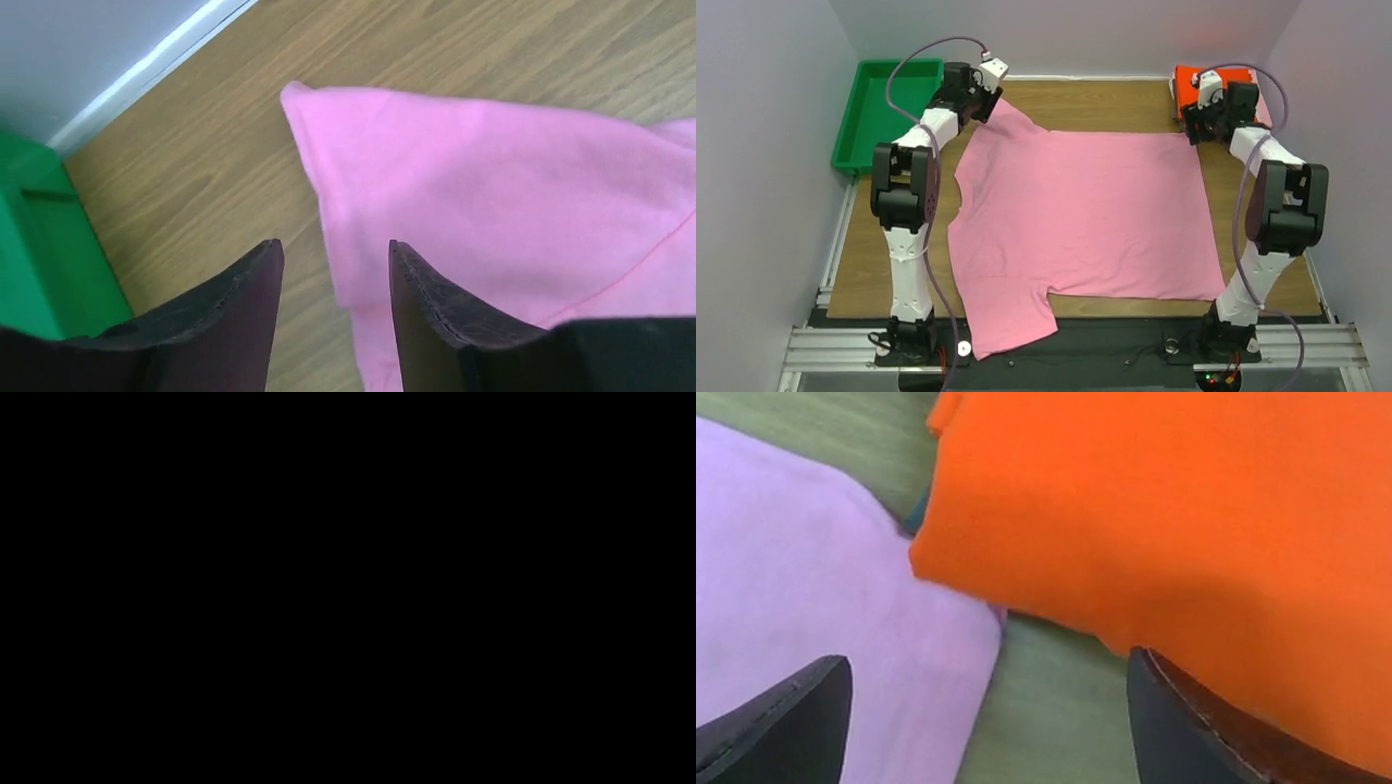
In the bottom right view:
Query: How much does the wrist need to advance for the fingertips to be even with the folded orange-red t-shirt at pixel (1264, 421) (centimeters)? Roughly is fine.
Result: 6cm
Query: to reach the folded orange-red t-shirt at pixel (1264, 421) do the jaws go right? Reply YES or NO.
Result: YES
